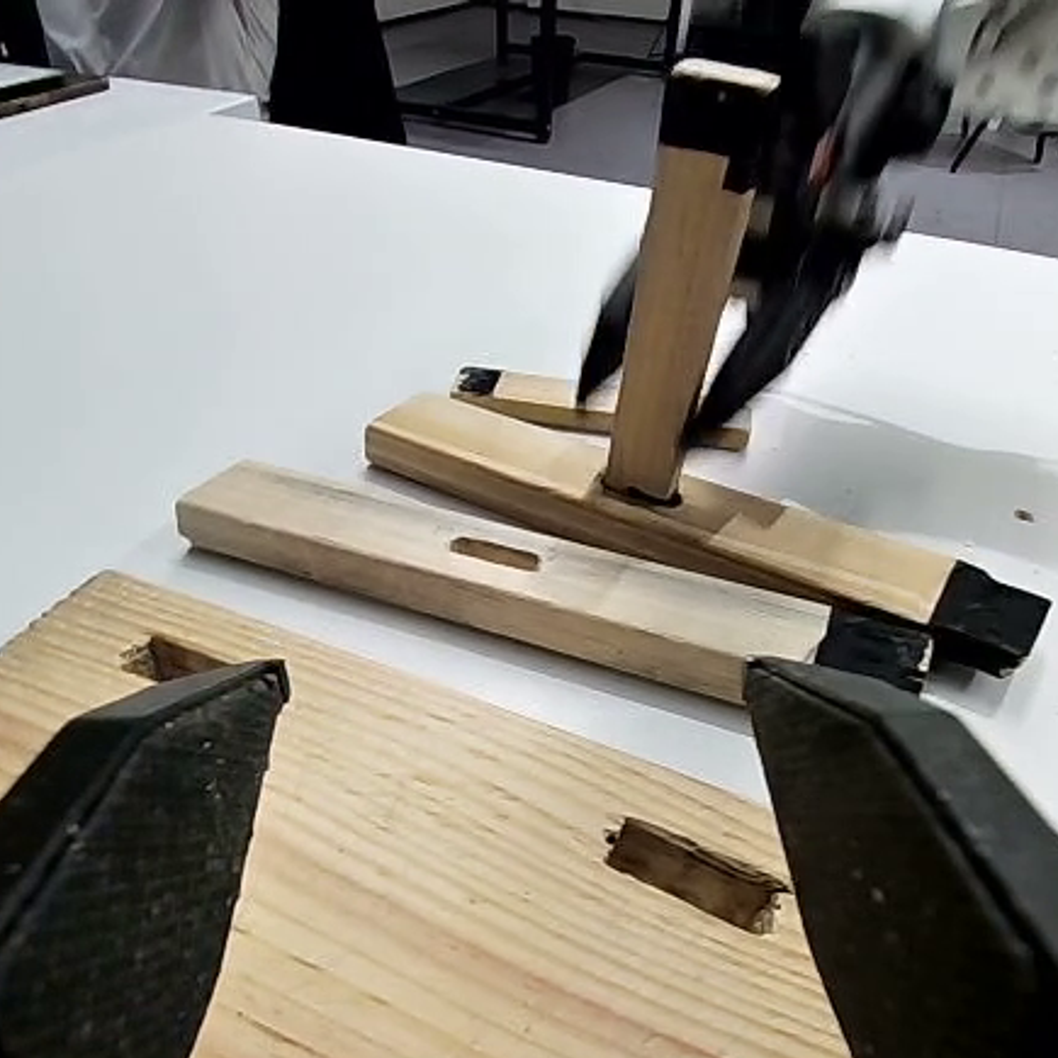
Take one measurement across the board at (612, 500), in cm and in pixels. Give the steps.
True size ≈ 24.3 cm
Edges: (371, 424), (1034, 634)
Size in pixels = √((1034 - 371)² + (634 - 424)²) = 695 px
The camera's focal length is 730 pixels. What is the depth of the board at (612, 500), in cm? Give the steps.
Distance from the camera = focal length × true size / size in pixels = 730 × 24.3 / 695 = 25.5 cm
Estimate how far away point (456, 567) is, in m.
0.236
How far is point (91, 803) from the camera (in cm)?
6.0
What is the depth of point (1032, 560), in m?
0.278
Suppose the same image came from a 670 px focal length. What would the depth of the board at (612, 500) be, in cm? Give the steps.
Distance from the camera = focal length × true size / size in pixels = 670 × 24.3 / 695 = 23.4 cm
